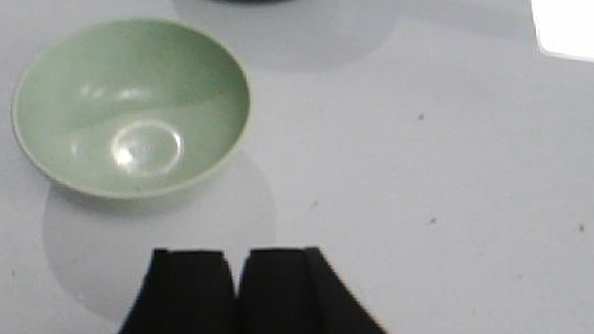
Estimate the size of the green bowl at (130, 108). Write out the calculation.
Actual span ≈ 13.6 cm
Edges: (12, 108), (249, 108)
Apparent span = 249 − 12 = 237 px
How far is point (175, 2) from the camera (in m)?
0.514
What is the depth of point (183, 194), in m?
0.407
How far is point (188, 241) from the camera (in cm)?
38.9
